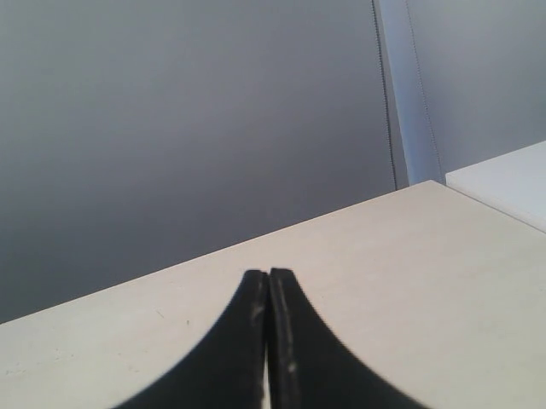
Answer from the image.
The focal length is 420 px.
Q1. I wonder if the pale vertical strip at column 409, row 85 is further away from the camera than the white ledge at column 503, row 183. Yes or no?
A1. Yes.

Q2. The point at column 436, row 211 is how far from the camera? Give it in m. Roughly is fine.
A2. 0.63 m.

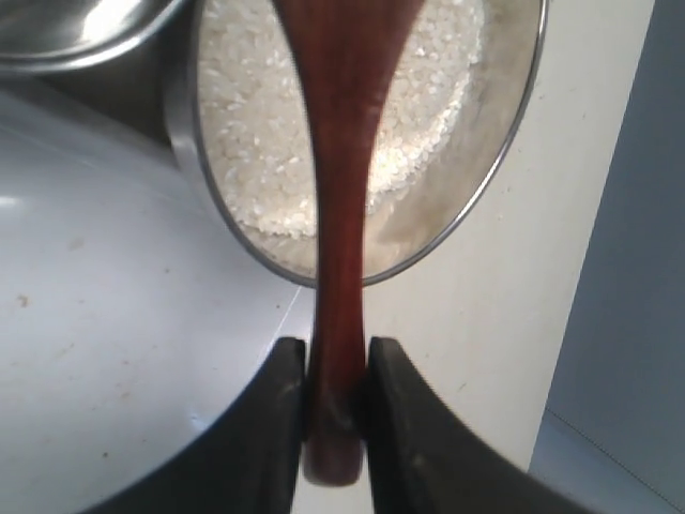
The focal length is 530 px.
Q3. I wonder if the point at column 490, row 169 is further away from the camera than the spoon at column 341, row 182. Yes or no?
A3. Yes.

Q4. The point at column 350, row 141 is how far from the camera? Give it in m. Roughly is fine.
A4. 0.09 m.

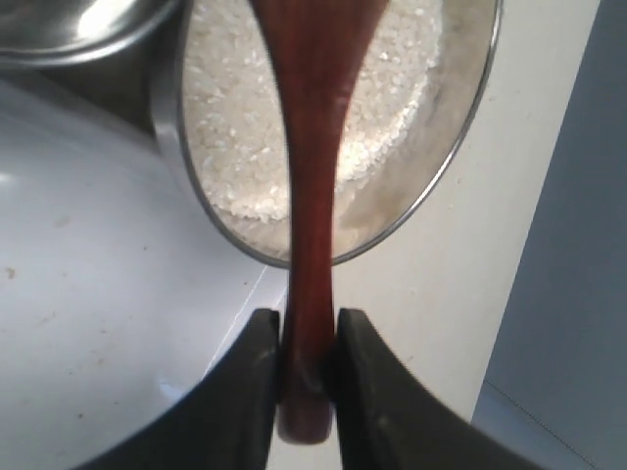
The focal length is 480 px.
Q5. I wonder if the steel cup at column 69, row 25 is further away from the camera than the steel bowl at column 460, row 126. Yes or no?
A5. No.

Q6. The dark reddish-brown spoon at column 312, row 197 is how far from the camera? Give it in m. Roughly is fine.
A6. 0.09 m.

